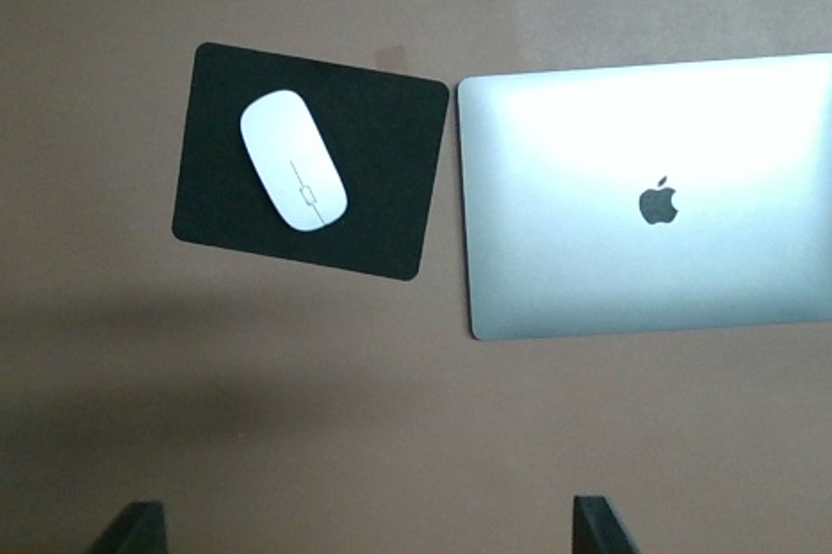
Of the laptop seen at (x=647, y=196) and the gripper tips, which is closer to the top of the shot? The laptop seen at (x=647, y=196)
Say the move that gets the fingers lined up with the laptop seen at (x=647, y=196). Right by 0.193 metres; up by 0.073 metres
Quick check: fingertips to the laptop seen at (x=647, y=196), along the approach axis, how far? 0.392 metres
